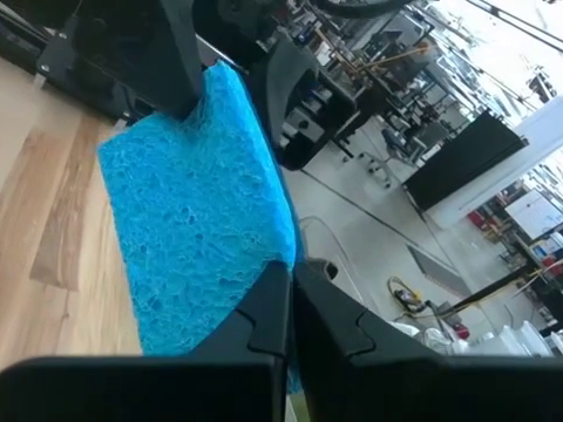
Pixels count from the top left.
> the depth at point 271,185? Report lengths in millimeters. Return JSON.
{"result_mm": 120}
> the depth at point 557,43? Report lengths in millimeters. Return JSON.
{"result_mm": 4552}
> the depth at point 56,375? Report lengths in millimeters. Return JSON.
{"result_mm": 35}
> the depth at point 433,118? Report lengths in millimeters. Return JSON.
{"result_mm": 4976}
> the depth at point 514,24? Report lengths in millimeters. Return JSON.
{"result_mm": 4755}
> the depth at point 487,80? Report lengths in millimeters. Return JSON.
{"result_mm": 4858}
